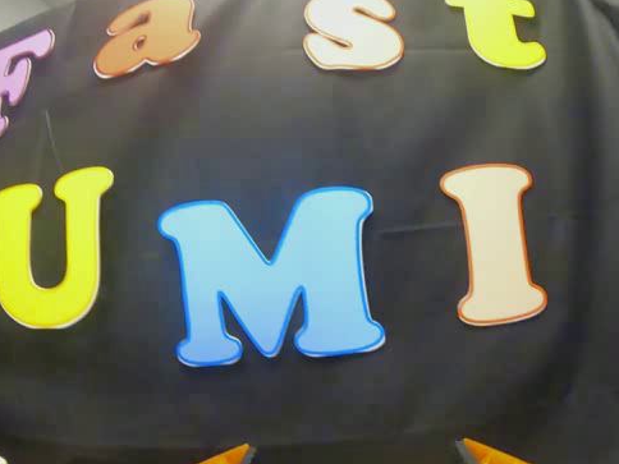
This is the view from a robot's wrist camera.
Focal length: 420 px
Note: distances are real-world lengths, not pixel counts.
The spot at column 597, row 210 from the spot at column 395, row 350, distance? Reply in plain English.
The 3D distance between the spot at column 597, row 210 and the spot at column 395, row 350 comes to 49.0 centimetres.

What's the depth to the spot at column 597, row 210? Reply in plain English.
The spot at column 597, row 210 is at a depth of 63.7 centimetres.

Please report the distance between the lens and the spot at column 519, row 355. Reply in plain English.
Seen from the camera, the spot at column 519, row 355 lies at a depth of 61.8 centimetres.

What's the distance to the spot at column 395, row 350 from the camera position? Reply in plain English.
The distance between the lens and the spot at column 395, row 350 is 63.0 centimetres.

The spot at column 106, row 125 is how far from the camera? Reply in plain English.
The distance from the camera to the spot at column 106, row 125 is 68.5 centimetres.

